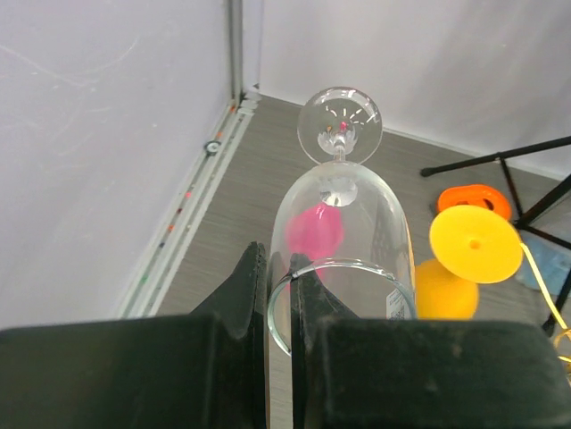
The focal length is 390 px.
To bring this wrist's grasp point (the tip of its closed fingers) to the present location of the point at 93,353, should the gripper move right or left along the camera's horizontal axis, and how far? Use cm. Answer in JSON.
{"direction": "left", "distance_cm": 1.6}

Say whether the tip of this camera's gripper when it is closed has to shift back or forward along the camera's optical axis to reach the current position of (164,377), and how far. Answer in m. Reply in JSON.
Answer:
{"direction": "back", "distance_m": 0.114}

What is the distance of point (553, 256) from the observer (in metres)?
0.627

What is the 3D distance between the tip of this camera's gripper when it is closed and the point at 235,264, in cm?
51.1

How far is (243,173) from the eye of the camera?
2.473 feet

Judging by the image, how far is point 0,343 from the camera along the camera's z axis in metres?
0.034

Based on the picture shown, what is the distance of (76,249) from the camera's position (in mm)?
479

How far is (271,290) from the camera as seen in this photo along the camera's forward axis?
0.132 meters

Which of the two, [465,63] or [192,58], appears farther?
[465,63]

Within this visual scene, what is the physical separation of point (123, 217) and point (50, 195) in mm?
165

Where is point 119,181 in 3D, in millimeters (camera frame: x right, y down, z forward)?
(-227, -45, 531)

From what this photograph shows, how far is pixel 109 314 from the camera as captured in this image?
60.8 centimetres

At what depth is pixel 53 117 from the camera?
0.376 meters

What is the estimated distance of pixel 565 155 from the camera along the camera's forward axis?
0.787 metres

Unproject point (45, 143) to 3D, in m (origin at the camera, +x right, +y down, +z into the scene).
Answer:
(-0.233, -0.069, 0.378)

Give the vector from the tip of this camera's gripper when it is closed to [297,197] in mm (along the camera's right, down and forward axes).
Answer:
(5, -26, 13)

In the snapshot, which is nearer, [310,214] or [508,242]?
[310,214]

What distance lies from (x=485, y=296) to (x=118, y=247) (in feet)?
1.998

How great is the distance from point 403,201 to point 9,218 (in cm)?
62.6

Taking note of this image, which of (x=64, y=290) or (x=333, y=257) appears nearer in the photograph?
(x=333, y=257)

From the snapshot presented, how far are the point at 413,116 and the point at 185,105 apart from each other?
47.6 cm

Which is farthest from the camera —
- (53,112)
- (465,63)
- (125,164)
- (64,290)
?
(465,63)

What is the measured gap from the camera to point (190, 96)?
2.202 ft

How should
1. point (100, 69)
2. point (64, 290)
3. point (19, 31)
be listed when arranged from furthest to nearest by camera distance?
point (64, 290), point (100, 69), point (19, 31)

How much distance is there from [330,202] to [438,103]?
72.6 cm

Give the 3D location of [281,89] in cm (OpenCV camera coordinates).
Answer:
(-0.8, -28.0, 86.8)

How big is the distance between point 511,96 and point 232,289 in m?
0.802
